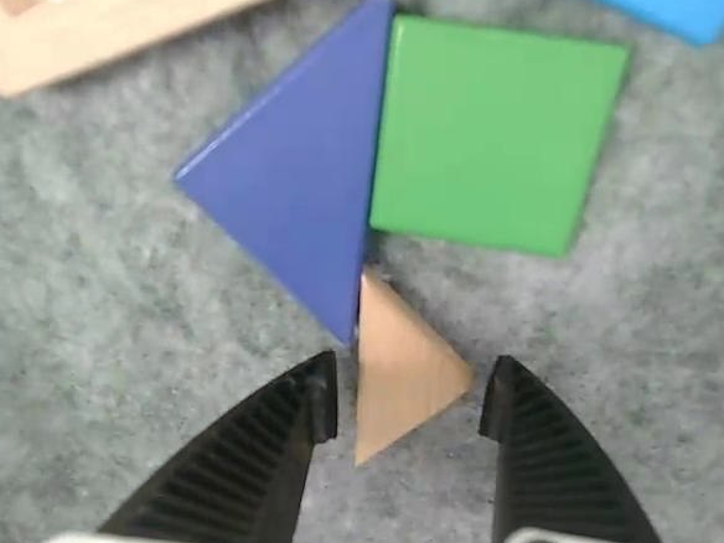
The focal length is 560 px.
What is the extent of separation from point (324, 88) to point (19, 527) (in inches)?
6.00

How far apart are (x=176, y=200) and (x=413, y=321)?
0.05 metres

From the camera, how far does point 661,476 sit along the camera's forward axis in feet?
0.42

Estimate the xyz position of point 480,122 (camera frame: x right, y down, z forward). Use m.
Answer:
(0.019, -0.024, 0.091)

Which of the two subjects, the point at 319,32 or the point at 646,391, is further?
the point at 646,391

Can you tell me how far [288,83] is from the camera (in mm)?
91

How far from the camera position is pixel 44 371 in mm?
133

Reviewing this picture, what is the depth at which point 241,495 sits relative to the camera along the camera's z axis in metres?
0.09

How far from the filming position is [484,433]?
109mm

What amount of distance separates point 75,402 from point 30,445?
0.071 ft

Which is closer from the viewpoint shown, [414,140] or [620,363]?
[414,140]

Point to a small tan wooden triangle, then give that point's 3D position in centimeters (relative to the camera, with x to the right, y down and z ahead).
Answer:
[398,356], at (0.7, 1.7, 11.3)

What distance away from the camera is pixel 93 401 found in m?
0.14

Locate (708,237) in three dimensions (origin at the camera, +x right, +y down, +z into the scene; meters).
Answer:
(0.063, -0.006, 0.103)

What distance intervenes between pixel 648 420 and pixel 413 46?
0.09 m

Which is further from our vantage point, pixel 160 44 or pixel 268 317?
pixel 268 317

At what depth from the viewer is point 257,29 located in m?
0.09

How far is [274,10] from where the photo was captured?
0.304 feet
